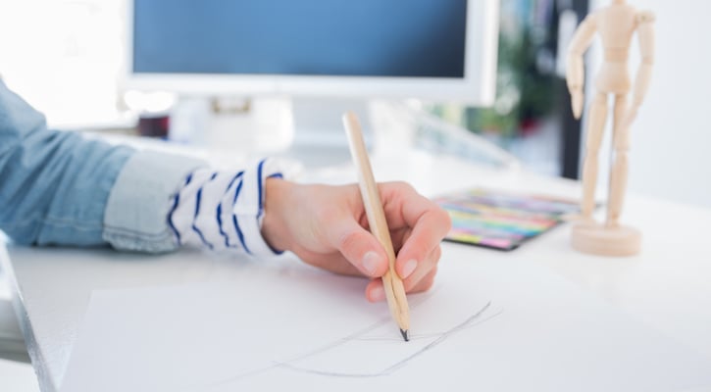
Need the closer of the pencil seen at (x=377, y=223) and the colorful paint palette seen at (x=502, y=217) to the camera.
The pencil
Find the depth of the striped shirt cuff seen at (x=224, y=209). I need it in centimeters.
Around 72 cm
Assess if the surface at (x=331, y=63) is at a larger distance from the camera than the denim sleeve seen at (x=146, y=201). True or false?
True
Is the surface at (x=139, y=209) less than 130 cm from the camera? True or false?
True
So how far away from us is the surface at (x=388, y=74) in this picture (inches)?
Around 41 in
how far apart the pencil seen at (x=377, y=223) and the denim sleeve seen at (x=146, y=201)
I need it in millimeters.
Around 201 mm
